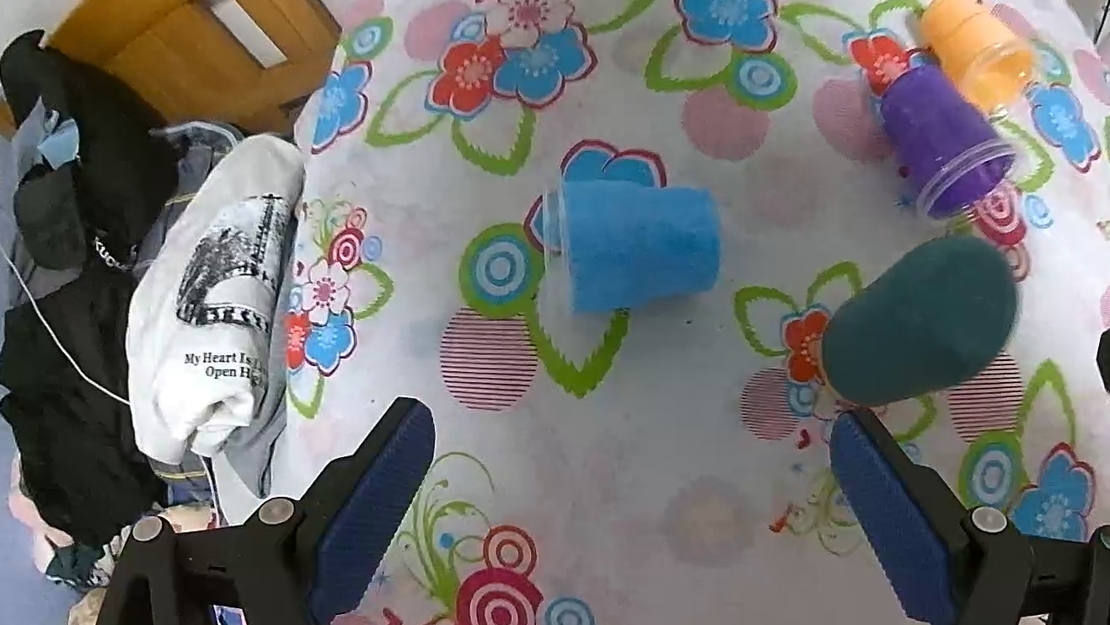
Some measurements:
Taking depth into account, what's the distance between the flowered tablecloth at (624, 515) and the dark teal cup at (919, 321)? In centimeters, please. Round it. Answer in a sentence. The estimated distance from the dark teal cup at (919, 321) to the flowered tablecloth at (624, 515) is 17 cm.
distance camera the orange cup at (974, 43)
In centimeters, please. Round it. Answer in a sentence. The range from the camera to the orange cup at (974, 43) is 26 cm.
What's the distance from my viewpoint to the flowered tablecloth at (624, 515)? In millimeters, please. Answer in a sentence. The flowered tablecloth at (624, 515) has a depth from the camera of 245 mm.
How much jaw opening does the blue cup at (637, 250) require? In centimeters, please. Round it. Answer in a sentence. The estimated width of the blue cup at (637, 250) is 7 cm.
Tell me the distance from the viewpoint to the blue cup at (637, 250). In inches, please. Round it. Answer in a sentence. In camera coordinates, the blue cup at (637, 250) has a depth of 9 in.
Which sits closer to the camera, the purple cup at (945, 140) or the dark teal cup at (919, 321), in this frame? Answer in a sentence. Weighing the purple cup at (945, 140) against the dark teal cup at (919, 321) for camera distance, the nearer is the dark teal cup.
